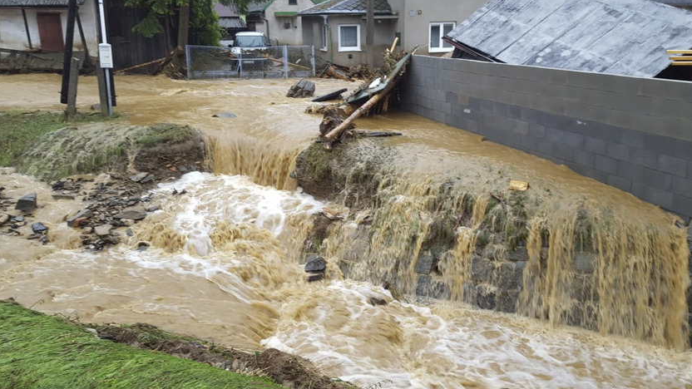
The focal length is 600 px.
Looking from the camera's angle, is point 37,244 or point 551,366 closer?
point 551,366

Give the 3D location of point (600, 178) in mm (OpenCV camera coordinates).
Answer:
(3942, -252, 9122)

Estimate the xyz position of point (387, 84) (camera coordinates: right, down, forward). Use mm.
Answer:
(967, -2579, 13942)

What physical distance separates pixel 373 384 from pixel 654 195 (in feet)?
15.9

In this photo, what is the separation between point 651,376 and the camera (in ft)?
22.9

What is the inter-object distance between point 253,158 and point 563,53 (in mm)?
6554

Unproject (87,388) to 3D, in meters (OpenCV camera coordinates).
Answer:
(-1.72, 1.29, 4.02)

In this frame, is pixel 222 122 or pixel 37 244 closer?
pixel 37 244

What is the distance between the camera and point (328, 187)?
424 inches

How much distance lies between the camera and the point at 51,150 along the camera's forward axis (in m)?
11.9

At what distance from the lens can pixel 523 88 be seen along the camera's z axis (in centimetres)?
1068

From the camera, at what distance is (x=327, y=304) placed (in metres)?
8.46

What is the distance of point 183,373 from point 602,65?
31.4 feet

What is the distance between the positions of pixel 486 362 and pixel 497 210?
2.45 metres

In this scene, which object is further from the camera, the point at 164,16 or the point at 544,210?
the point at 164,16

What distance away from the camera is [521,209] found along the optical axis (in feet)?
28.4

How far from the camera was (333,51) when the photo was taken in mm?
25186

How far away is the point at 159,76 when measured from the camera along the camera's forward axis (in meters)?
23.5

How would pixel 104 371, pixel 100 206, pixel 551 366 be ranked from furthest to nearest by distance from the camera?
1. pixel 100 206
2. pixel 551 366
3. pixel 104 371

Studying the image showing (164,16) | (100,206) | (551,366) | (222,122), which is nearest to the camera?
(551,366)

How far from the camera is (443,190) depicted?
9370mm

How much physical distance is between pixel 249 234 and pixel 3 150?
584cm

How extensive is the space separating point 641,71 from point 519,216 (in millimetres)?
3777
